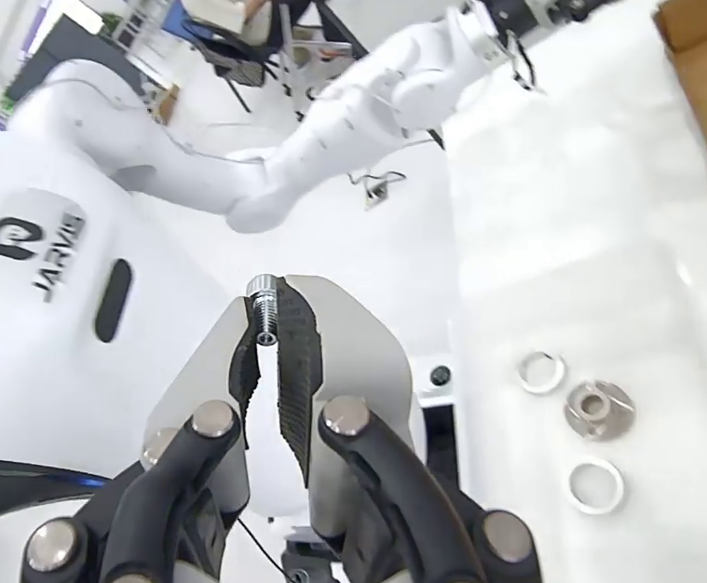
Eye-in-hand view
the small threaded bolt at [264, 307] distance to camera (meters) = 0.125
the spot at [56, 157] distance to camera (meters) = 0.334
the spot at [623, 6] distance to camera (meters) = 0.614
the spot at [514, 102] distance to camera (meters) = 0.680
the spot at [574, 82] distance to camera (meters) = 0.624
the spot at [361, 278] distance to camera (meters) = 1.843
